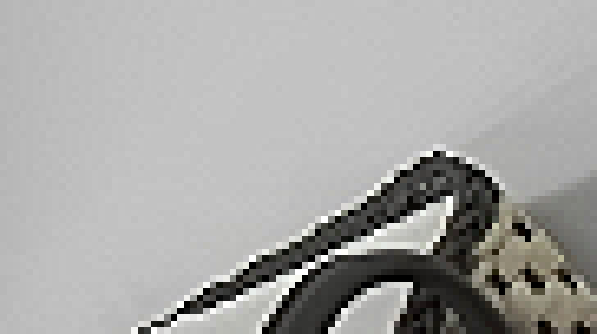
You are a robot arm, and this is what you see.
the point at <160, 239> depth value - 0.541 metres
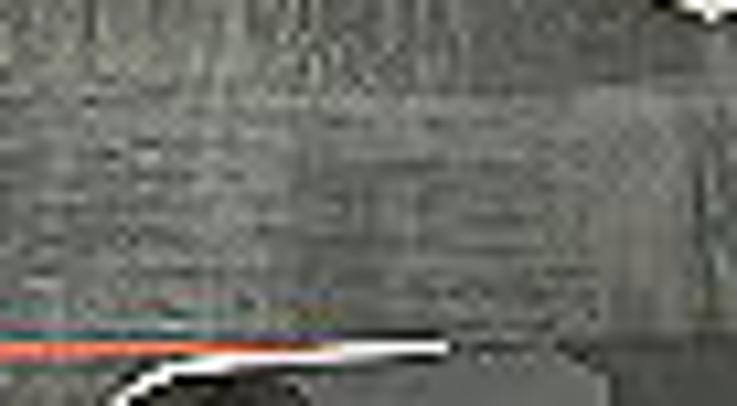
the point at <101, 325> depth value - 0.679 metres
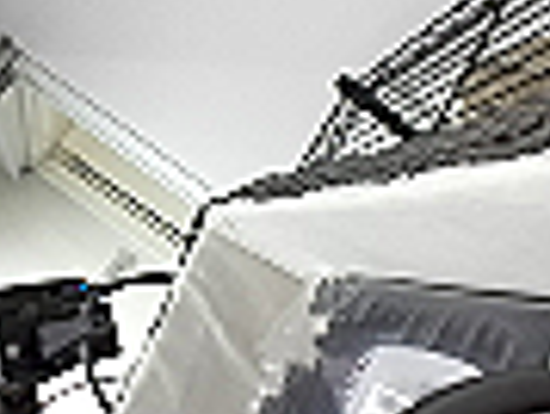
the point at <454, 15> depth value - 0.666 metres
